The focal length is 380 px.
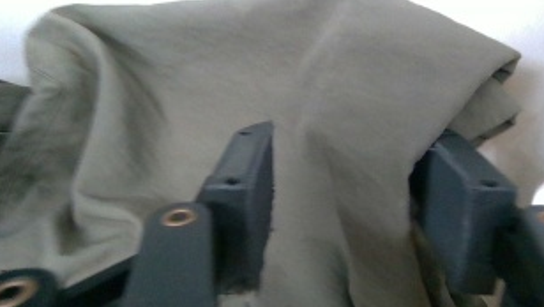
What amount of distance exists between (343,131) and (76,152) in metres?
0.133

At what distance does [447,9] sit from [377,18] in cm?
12.5

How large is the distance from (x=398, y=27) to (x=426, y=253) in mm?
61

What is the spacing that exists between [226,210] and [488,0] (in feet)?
0.665

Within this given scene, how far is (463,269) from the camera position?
2.96 inches

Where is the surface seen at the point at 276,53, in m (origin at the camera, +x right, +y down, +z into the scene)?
(0.002, -0.043, 0.162)

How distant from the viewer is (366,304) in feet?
0.313

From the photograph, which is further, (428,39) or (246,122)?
(246,122)

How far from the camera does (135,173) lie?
17.6cm

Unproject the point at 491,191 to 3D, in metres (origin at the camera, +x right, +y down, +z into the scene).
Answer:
(0.042, 0.007, 0.070)

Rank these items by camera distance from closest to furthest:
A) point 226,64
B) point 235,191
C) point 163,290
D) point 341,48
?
1. point 163,290
2. point 235,191
3. point 341,48
4. point 226,64

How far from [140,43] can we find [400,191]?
5.78 inches

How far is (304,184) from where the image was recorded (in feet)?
0.511

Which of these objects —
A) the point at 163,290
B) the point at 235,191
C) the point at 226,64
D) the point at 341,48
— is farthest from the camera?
the point at 226,64

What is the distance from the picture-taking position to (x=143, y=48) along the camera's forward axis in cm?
18.7

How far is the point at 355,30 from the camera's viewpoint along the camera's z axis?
0.364 ft

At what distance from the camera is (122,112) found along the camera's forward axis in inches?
7.07

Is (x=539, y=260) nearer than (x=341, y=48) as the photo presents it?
Yes

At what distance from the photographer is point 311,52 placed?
0.488 feet

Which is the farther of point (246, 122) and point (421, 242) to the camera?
point (246, 122)

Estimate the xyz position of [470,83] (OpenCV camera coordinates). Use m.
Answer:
(0.049, -0.017, 0.089)

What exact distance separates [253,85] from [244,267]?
0.107 metres

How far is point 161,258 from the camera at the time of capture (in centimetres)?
6.3
